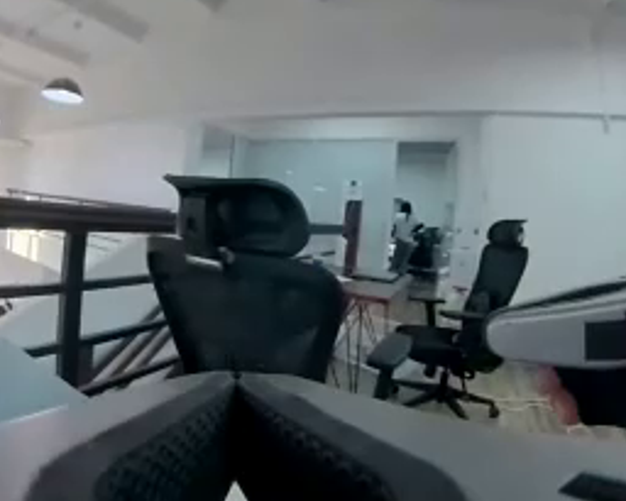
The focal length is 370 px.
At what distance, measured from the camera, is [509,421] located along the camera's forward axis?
2121 millimetres

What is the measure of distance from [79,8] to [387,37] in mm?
3791

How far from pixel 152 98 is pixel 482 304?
4579 mm

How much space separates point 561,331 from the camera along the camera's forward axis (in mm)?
175

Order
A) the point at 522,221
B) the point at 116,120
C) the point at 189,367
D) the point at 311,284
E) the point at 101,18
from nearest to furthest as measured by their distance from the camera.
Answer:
1. the point at 311,284
2. the point at 189,367
3. the point at 522,221
4. the point at 101,18
5. the point at 116,120

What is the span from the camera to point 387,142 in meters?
4.989

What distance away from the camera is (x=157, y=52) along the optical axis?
173.02 inches

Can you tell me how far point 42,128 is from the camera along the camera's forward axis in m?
5.301

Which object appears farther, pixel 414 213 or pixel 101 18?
pixel 414 213

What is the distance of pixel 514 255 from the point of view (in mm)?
2027

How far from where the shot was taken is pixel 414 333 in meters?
2.232

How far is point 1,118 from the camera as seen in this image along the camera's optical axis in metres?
4.428

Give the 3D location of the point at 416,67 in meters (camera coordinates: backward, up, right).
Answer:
(-3.356, 1.750, 1.077)

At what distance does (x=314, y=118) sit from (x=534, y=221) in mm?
2361

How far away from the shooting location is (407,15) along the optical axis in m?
3.348

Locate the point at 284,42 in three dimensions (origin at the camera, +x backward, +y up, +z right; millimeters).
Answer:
(-3790, 2365, -250)

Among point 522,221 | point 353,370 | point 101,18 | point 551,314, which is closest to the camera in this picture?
point 551,314

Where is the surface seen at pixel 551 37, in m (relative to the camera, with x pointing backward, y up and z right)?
(-2.911, 1.850, 2.318)

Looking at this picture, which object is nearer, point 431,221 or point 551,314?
point 551,314

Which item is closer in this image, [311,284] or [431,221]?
[311,284]

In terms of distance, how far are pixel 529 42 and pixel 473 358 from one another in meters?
2.898

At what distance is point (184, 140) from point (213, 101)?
2.107 feet

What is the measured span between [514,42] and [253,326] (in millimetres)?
3682
